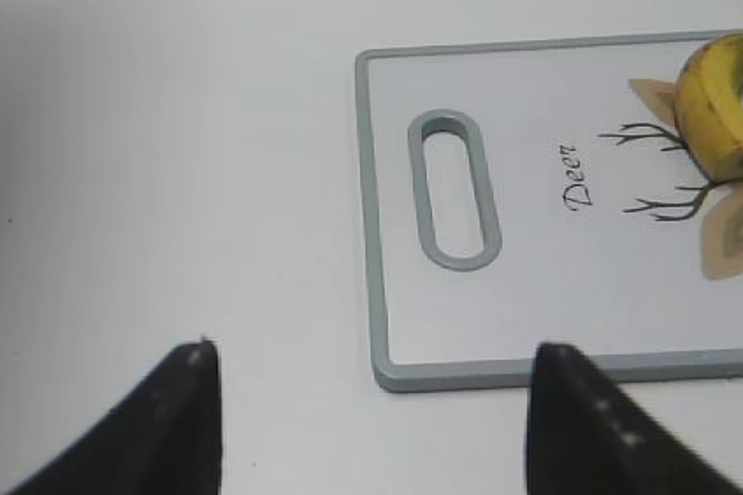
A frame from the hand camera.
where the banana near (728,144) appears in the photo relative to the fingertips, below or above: above
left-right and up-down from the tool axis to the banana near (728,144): 18.1 centimetres to the right, then 6.2 centimetres down
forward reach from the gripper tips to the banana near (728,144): 30.8 centimetres
